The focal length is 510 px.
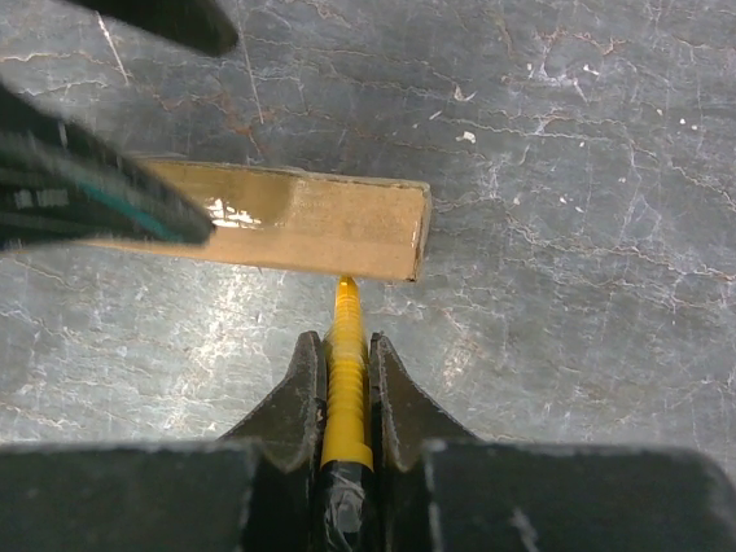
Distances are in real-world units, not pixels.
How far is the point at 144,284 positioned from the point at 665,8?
1.121 ft

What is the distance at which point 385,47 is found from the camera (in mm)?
297

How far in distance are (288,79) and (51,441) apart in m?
0.274

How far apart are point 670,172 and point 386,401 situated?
26.5cm

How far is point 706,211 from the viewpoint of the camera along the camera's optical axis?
0.284 m

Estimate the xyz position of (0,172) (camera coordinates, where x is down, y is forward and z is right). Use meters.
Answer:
(-0.021, 0.099, -0.073)

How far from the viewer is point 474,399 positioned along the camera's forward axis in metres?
0.297

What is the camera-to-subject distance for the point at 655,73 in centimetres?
28.5

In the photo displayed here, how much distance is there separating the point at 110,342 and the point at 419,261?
23.4 centimetres

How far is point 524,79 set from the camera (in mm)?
291

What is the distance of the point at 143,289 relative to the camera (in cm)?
31.2

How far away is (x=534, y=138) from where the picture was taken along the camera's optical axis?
0.291 m

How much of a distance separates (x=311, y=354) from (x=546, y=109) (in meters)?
0.230

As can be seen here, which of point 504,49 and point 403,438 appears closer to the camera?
point 403,438

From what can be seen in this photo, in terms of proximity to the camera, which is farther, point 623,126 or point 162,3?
point 623,126

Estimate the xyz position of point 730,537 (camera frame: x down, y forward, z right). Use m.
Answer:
(0.016, 0.030, 0.022)

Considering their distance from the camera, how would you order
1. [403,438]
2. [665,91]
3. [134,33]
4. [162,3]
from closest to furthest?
[403,438] → [162,3] → [665,91] → [134,33]

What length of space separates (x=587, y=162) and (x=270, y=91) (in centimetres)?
18.9

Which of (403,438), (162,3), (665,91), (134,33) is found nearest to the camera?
(403,438)

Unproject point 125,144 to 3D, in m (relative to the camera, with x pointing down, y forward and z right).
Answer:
(-0.081, 0.311, -0.151)

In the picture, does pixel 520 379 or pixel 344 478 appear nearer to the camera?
pixel 344 478

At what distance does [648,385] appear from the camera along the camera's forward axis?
289mm

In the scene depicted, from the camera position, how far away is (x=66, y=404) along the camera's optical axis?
1.042ft
